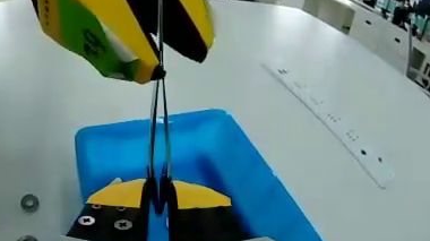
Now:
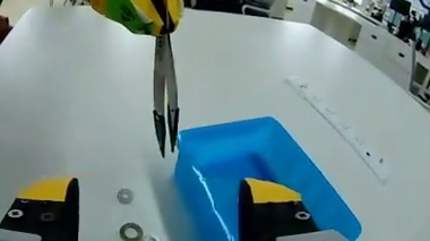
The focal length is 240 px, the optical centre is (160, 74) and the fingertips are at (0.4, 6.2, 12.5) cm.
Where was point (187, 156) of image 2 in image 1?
[91, 156]
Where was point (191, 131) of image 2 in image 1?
[100, 128]
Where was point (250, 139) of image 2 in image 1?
[193, 137]
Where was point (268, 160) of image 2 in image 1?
[217, 162]
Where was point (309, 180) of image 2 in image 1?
[269, 188]
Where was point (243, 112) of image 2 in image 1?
[193, 104]
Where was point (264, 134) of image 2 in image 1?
[211, 130]
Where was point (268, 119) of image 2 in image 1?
[216, 112]
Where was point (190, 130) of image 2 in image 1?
[99, 127]
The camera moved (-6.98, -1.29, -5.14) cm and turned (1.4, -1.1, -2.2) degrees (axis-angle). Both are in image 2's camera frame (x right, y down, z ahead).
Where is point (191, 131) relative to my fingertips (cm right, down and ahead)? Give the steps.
In image 1: (100, 128)
Lens distortion: small
Without the rotation = (100, 128) rotated by (-1.4, 1.1, 2.2) degrees = (102, 132)
Shift in x = 102 - 191 = -89 px
Pixels from centre = 102 - 160 = -58 px
Depth = (focal length · move right - pixels from centre · move ahead) / shift = (240 · (-6.98) - (-58) · (-5.14)) / (-89) = (-1675.2 - 298.12) / (-89) = -1973.32 / (-89) = 22.2 cm
Right of the camera ≈ 2.9 cm
Down from the camera ≈ 5.5 cm
From the fingertips = (right, down, depth) - fingertips = (2.9, 5.5, 22.2) - (0.4, 6.2, 12.5) = (2.5, -0.7, 9.7) cm
Between the fingers? no
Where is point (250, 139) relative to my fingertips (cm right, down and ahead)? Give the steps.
In image 1: (193, 137)
Lens distortion: too large to triangulate
Estimated depth ≈ 24.6 cm
Right of the camera ≈ 10.0 cm
Down from the camera ≈ 7.3 cm
From the fingertips = (right, down, depth) - fingertips = (10.0, 7.3, 24.6) - (0.4, 6.2, 12.5) = (9.6, 1.1, 12.1) cm
Between the fingers? no
